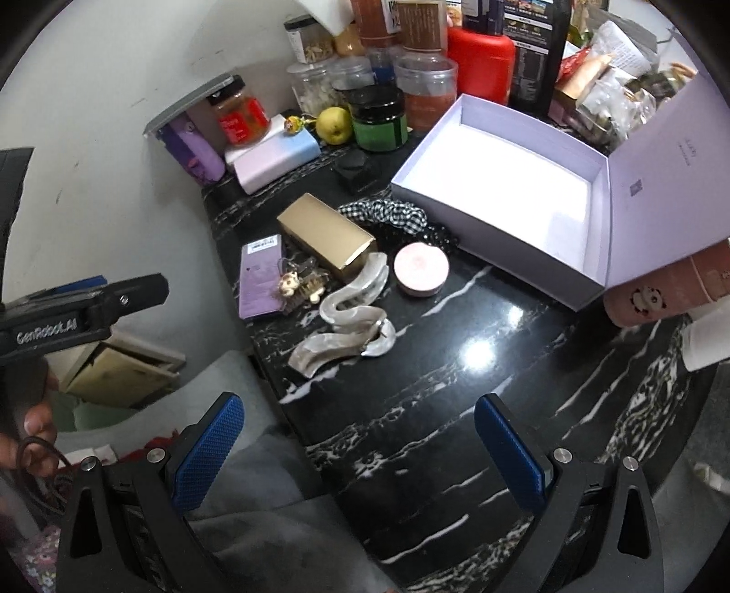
Is the part of the open lilac box at x=516, y=191 lost if only the right half of the frame is kept? -> no
If you pan a magnifier downward starting at the photo's top edge, which of the checked scrunchie or the lemon does it pass over first? -> the lemon
